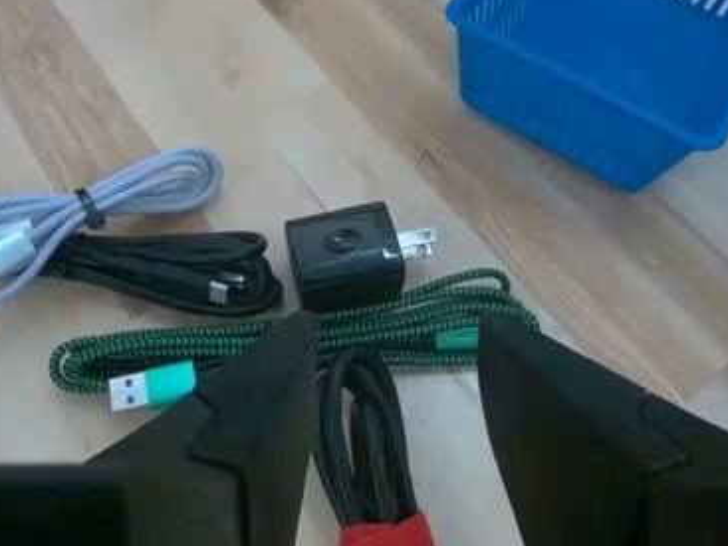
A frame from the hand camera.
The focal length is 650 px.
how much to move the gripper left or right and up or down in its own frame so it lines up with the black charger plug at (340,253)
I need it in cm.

Left by 0.9 centimetres, down by 3.5 centimetres

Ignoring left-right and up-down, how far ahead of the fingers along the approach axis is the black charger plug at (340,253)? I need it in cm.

~11.7 centimetres

